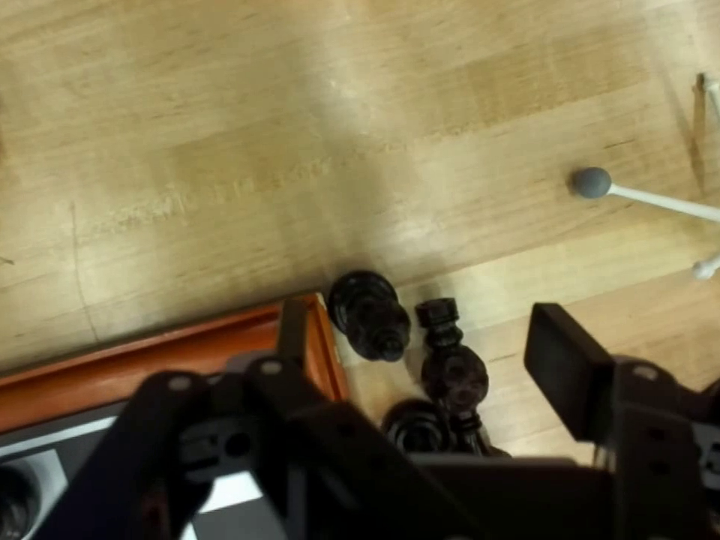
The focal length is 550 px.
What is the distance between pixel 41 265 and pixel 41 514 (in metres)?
0.097

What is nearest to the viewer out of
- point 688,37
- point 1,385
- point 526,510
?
point 526,510

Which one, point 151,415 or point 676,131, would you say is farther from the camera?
point 676,131

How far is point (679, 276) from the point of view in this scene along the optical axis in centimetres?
23.8

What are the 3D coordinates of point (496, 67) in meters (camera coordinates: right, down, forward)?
(0.053, -0.079, 0.219)

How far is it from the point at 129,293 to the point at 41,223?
43 mm

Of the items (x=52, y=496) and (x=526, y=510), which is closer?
(x=526, y=510)

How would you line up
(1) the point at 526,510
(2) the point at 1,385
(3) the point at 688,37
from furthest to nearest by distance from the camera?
1. (3) the point at 688,37
2. (2) the point at 1,385
3. (1) the point at 526,510

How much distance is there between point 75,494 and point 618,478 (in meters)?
0.081

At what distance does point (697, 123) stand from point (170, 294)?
0.222 meters

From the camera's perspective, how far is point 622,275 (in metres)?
0.235

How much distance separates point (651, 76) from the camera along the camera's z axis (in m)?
0.226

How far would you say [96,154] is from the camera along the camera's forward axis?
206 millimetres

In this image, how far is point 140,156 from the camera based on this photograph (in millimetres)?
208

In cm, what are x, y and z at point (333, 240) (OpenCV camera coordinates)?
(-1.1, -1.2, 22.0)

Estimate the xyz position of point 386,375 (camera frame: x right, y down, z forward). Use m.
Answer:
(0.011, 0.044, 0.230)

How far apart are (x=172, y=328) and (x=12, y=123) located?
0.098 m

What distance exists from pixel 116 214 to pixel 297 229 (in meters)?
0.071

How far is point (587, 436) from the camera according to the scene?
5.44 inches

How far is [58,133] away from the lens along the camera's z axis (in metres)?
0.203

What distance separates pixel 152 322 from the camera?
21.6cm

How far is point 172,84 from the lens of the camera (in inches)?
8.11

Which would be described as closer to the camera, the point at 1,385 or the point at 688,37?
the point at 1,385
